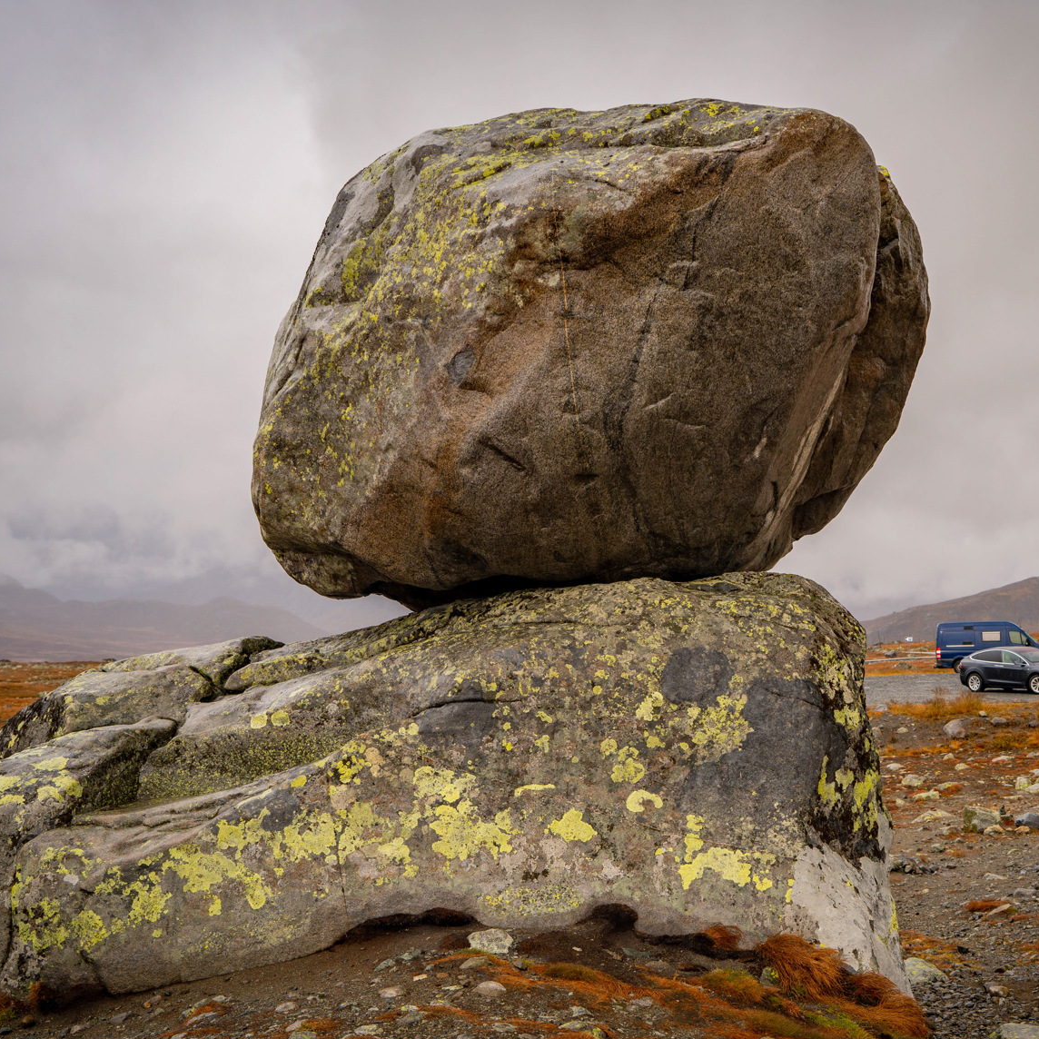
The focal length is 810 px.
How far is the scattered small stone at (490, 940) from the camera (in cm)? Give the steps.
Endpoints: (467, 938), (514, 942)
Physical span: about 38.6 cm
Apparent span = sqrt((514 - 467)^2 + (942 - 938)^2) = 47 px
Distance from the camera = focal length * physical span / apparent span = 810 * 38.6 / 47 = 665.2 cm
